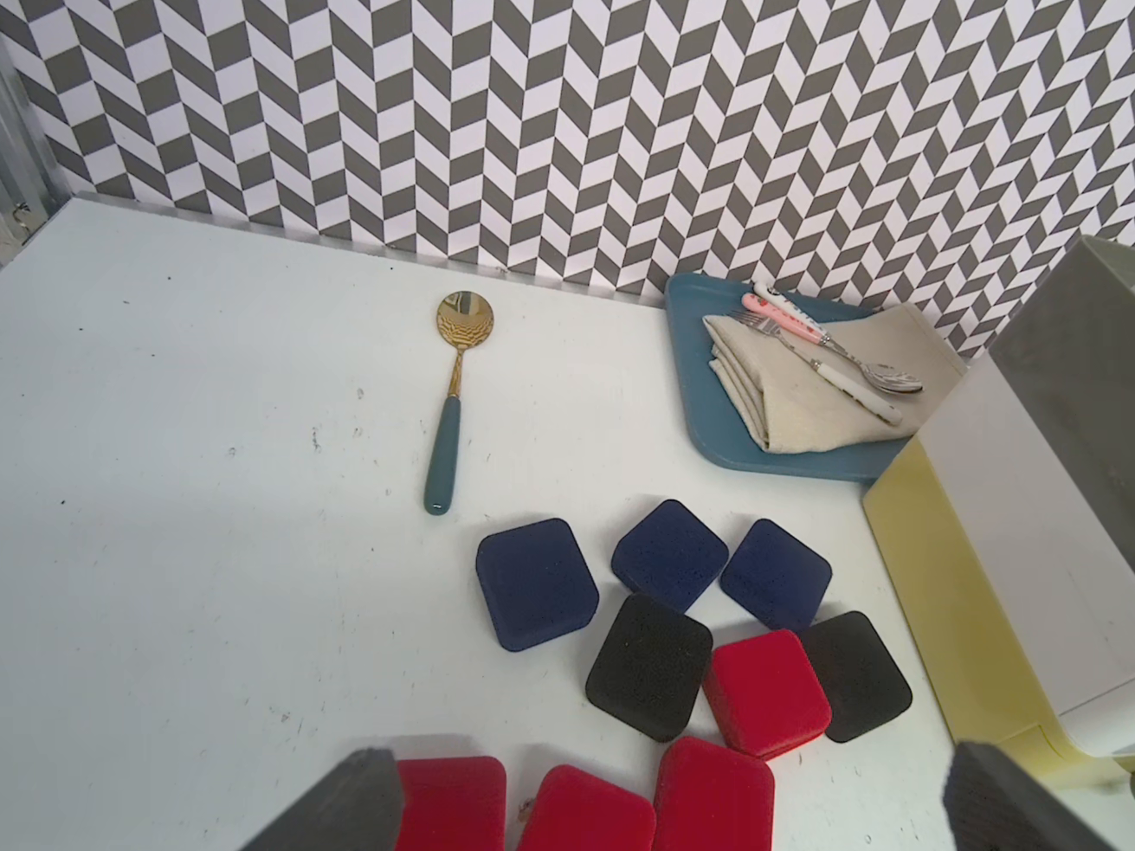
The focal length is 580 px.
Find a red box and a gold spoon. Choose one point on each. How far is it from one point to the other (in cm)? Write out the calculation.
Red box: pixel (770, 706), depth ≈ 31.3 cm
Gold spoon: pixel (465, 317), depth ≈ 45.8 cm
Offset in the image plane ≈ 30.5 cm
Depth offset = 45.8 - 31.3 = 14.5 cm
Total distance = √(offset in the image plane² + depth offset²) = √(30.5² + 14.5²) = 33.8 cm
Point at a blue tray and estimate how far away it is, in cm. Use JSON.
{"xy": [695, 295], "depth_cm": 53.7}
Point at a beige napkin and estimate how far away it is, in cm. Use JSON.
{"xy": [799, 414], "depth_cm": 45.0}
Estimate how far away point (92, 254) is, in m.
0.400
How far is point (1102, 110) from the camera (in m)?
0.453
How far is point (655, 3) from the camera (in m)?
0.378
